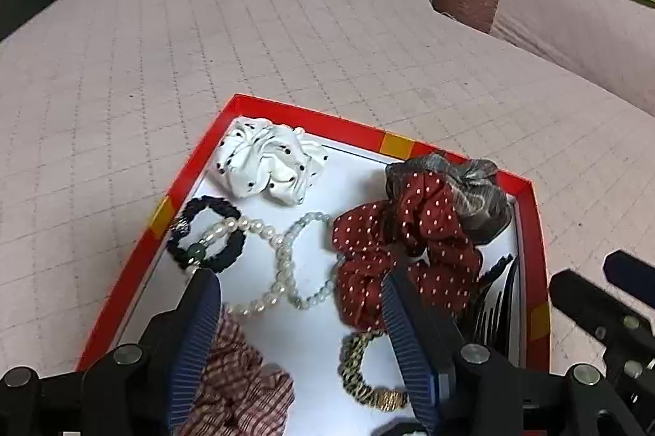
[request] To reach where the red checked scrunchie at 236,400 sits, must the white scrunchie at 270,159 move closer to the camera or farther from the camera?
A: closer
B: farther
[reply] A
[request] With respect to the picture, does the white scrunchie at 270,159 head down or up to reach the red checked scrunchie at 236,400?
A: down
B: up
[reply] A
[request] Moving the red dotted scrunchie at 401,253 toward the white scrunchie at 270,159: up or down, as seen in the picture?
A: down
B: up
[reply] B
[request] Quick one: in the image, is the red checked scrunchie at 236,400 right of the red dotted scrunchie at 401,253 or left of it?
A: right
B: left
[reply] B
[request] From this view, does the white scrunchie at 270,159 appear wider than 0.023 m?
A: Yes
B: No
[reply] A
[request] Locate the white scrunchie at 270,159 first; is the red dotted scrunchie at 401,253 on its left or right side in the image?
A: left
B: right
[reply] B
